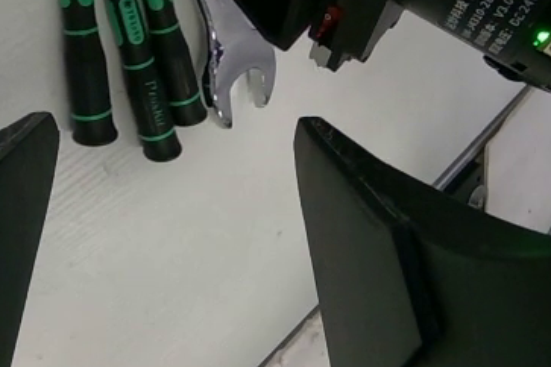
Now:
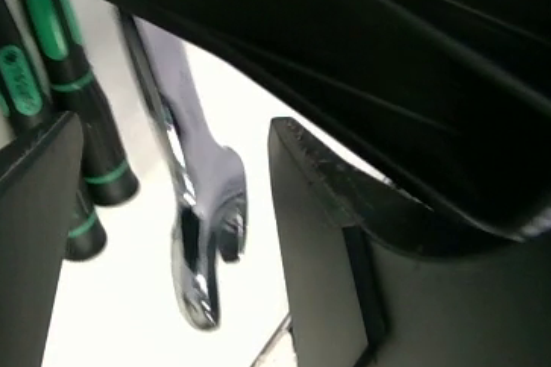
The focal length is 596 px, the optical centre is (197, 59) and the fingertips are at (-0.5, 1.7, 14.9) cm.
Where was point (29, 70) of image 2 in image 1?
[138, 14]
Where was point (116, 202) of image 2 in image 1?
[189, 123]
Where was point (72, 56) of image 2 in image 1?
[165, 9]
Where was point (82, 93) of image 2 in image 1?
[172, 35]
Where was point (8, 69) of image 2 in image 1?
[125, 11]
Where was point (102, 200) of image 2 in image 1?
[179, 121]
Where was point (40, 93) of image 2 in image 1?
[143, 31]
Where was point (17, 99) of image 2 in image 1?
[129, 32]
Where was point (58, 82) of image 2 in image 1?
[154, 27]
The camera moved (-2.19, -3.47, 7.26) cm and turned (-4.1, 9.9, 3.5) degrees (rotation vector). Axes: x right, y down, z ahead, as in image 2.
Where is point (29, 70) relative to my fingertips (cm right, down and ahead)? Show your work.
Same point in image 1: (138, 14)
Lens distortion: small
Without the rotation = (138, 14) rotated by (4.1, -9.9, -3.5) degrees = (26, -24)
Shift in y = -24 - 70 = -94 px
Pixels from centre = -24 - 59 = -83 px
Depth = (focal length · move down - pixels from centre · move ahead) / shift = (596 · (-3.47) - (-83) · 7.26) / (-94) = (-2068.12 - (-602.58)) / (-94) = -1465.54 / (-94) = 15.6 cm
Right of the camera = (x - centre x) · depth / focal length = (29 - 197) · 15.6 / 596 = -4.4 cm
Down from the camera = (y - centre y) · depth / focal length = (70 - 59) · 15.6 / 596 = 0.3 cm
From the fingertips = (right, down, depth) - fingertips = (-4.4, 0.3, 15.6) - (-0.5, 1.7, 14.9) = (-3.9, -1.4, 0.7) cm
If I closed now, would that point be between the fingertips? maybe
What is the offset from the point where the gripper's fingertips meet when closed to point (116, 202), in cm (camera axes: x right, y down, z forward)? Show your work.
Same point in image 1: (189, 123)
Lens distortion: small
Without the rotation = (189, 123) rotated by (4.1, -9.9, -3.5) degrees = (88, 84)
Shift in y = 84 - 202 = -118 px
Pixels from centre = 84 - 59 = 25 px
Depth = (focal length · move down - pixels from centre · move ahead) / shift = (596 · (-3.47) - 25 · 7.26) / (-118) = (-2068.12 - 181.5) / (-118) = -2249.62 / (-118) = 19.1 cm
Right of the camera = (x - centre x) · depth / focal length = (116 - 197) · 19.1 / 596 = -2.6 cm
Down from the camera = (y - centre y) · depth / focal length = (202 - 59) · 19.1 / 596 = 4.6 cm
From the fingertips = (right, down, depth) - fingertips = (-2.6, 4.6, 19.1) - (-0.5, 1.7, 14.9) = (-2.1, 2.9, 4.2) cm
If I closed now, would that point be between the fingertips? no
